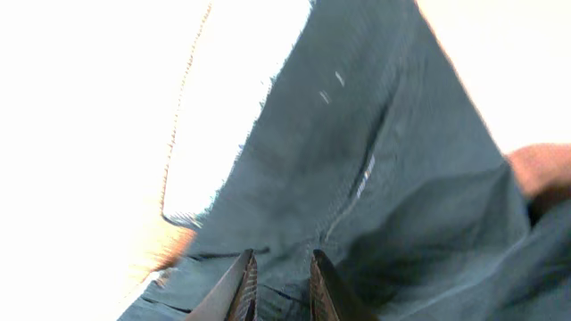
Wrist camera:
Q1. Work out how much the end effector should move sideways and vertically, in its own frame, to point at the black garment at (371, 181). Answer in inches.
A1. 2.2 inches right, 1.0 inches down

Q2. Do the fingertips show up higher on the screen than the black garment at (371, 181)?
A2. no

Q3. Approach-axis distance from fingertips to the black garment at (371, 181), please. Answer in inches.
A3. 3.8 inches

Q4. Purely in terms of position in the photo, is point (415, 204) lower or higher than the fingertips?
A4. higher

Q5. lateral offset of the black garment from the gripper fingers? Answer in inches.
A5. 2.2 inches right

